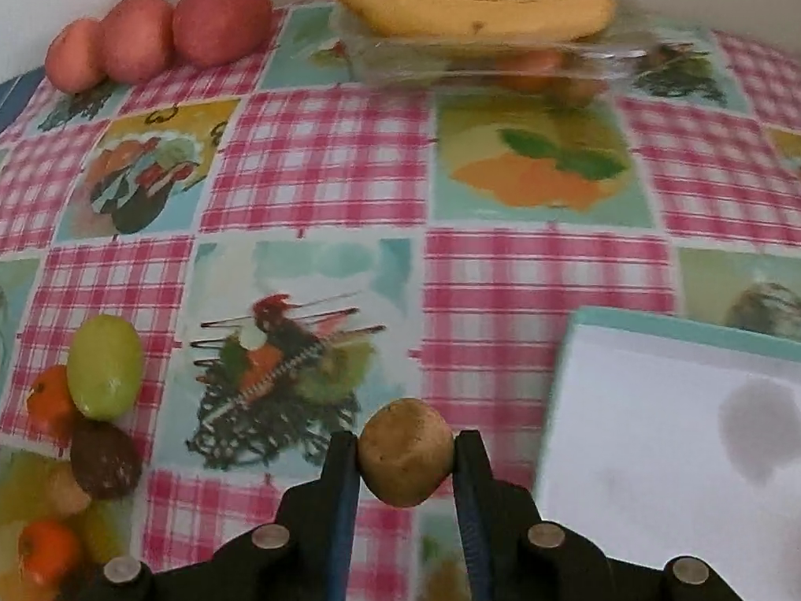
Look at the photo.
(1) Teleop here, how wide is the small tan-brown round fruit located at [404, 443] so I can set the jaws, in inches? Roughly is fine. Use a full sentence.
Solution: To grasp the small tan-brown round fruit located at [404, 443], the gripper must open about 1 inch.
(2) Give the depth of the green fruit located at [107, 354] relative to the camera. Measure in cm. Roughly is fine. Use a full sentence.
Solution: The camera is separated from the green fruit located at [107, 354] by 19 centimetres.
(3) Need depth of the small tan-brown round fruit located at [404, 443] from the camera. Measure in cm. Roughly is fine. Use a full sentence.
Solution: Along the camera's viewing axis, the small tan-brown round fruit located at [404, 443] is 11 centimetres out.
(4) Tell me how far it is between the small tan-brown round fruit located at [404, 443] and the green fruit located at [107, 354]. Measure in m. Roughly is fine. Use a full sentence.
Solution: Going straight from the small tan-brown round fruit located at [404, 443] to the green fruit located at [107, 354] covers 0.15 metres.
